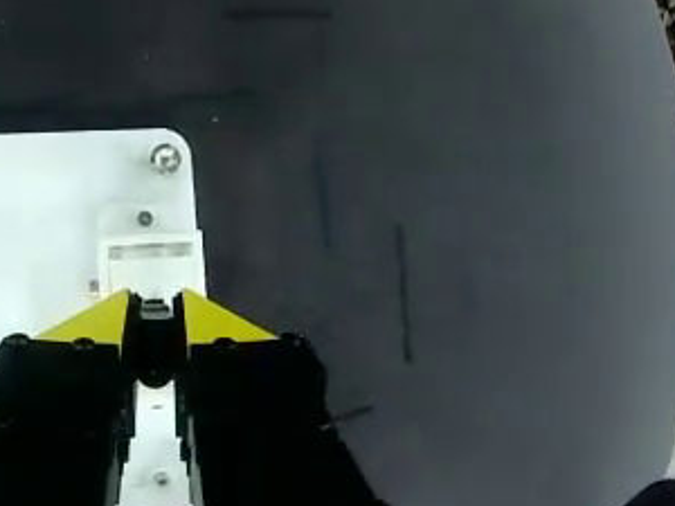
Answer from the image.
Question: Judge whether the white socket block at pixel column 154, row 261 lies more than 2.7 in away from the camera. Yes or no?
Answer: Yes

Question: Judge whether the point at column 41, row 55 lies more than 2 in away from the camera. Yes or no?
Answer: Yes

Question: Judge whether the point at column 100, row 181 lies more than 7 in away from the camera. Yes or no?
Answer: No

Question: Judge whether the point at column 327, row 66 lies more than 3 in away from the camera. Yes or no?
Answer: Yes

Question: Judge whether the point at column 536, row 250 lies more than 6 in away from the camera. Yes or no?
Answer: Yes

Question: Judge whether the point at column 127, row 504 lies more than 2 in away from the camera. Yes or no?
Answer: Yes

